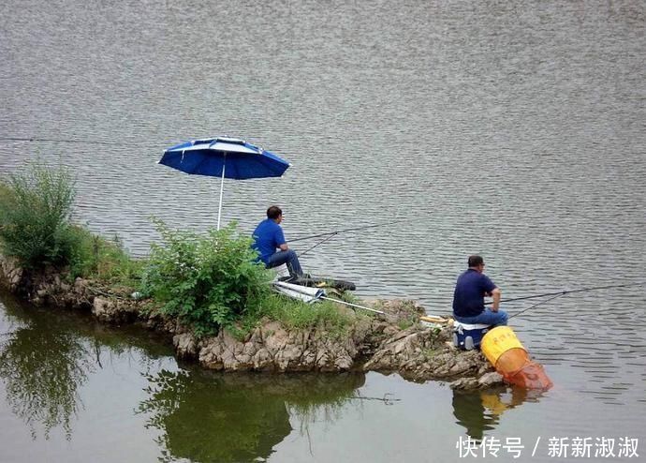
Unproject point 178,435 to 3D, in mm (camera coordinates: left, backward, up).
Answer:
(2099, -12594, -2955)

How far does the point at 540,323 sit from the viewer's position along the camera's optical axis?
16891 millimetres

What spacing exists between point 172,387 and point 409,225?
10.4 metres

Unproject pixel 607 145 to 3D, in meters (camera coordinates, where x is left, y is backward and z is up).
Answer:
(-10.14, -30.97, 3.06)

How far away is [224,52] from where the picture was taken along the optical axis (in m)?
46.7

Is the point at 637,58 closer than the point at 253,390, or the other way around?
the point at 253,390

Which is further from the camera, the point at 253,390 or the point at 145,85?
the point at 145,85

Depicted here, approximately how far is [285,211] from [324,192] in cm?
250

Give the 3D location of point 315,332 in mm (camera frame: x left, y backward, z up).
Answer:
(136, -14836, -1721)

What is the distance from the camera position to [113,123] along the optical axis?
1330 inches

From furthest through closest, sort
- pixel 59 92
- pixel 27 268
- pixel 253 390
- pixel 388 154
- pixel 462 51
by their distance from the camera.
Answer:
pixel 462 51 → pixel 59 92 → pixel 388 154 → pixel 27 268 → pixel 253 390

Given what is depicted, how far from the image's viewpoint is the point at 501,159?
29.6 meters

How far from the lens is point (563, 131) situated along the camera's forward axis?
3306 centimetres

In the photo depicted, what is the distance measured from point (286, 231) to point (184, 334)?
7.09 meters

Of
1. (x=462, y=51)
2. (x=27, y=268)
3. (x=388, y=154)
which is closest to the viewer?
(x=27, y=268)

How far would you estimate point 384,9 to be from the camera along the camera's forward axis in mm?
53594

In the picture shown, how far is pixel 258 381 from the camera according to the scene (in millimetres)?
14242

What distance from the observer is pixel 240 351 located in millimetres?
14688

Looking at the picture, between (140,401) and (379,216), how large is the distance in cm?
1153

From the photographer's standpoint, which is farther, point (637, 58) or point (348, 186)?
point (637, 58)

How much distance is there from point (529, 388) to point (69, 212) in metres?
11.5

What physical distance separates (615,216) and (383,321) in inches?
427

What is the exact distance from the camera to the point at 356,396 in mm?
13875
